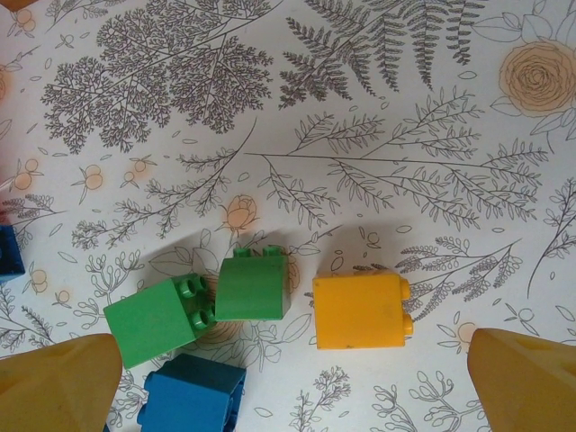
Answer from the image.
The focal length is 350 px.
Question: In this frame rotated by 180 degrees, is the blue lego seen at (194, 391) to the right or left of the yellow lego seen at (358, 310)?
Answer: right

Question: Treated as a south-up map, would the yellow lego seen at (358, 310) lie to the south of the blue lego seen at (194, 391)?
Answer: yes

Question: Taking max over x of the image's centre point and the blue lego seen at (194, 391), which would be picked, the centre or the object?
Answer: the centre

